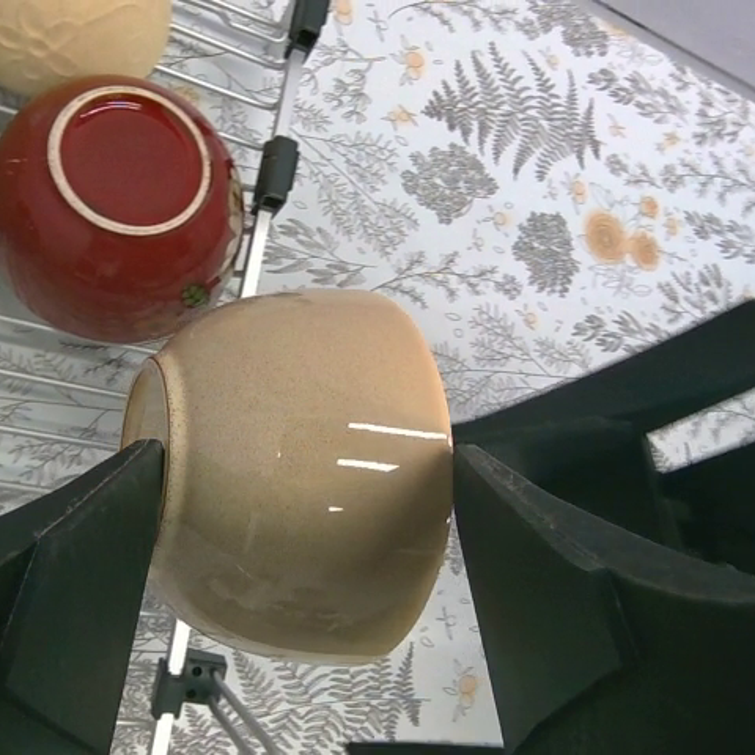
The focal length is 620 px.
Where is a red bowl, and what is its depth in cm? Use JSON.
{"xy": [114, 206], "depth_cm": 22.6}
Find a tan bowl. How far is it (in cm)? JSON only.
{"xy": [293, 502], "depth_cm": 13.7}
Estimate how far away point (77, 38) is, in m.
0.25
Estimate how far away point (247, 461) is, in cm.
13.9
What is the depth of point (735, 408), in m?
0.50
